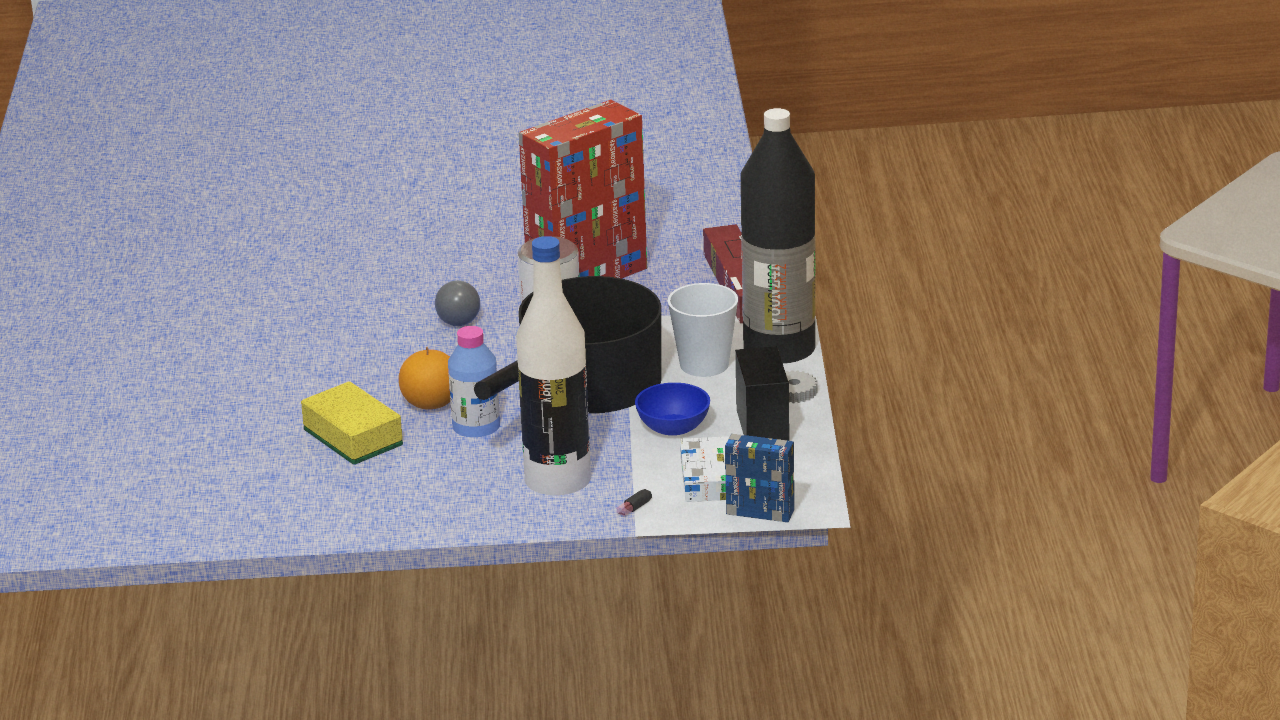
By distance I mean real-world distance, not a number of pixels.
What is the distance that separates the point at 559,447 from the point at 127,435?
0.542 metres

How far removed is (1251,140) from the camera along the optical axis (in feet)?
20.929

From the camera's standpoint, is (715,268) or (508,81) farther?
(508,81)

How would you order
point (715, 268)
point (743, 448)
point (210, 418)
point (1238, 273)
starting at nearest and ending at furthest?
point (743, 448) < point (210, 418) < point (715, 268) < point (1238, 273)

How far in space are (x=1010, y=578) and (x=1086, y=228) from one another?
49.37 inches

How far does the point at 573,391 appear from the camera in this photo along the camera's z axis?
344.4 centimetres

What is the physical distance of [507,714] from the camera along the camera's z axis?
4.717 metres

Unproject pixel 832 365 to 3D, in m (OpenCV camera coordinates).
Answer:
(0.348, 0.010, 5.620)

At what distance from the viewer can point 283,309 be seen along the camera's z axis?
3907 mm

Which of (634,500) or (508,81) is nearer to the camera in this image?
(634,500)

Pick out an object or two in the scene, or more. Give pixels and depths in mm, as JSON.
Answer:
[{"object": "sponge", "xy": [352, 422], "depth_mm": 3576}, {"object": "bowl", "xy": [672, 407], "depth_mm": 3644}]

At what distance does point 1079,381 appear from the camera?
18.180 feet

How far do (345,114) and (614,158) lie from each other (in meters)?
0.677

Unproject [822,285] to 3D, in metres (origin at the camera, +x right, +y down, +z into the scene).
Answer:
(0.346, -0.141, 5.888)

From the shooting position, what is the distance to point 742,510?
344.4 cm

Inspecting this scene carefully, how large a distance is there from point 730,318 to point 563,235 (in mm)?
283

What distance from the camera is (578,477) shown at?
350.0 centimetres

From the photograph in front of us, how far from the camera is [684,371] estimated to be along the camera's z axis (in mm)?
3735
